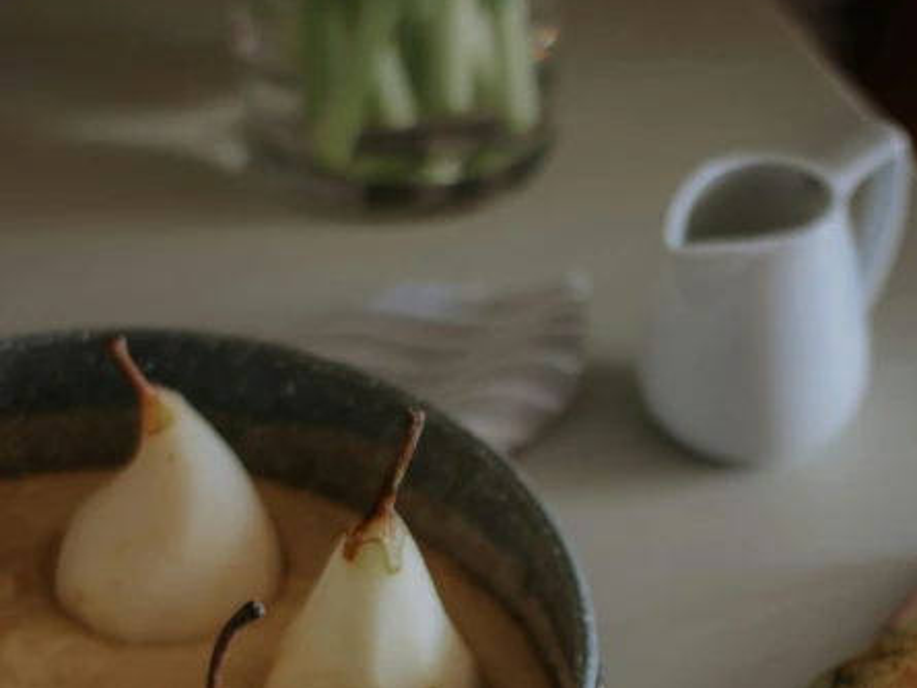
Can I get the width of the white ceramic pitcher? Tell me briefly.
My estimate is 6.7 centimeters.
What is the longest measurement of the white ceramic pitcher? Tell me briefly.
Approximately 11.2 centimeters.
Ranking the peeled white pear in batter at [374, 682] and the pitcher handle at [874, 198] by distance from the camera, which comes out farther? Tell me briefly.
The pitcher handle is the farther one.
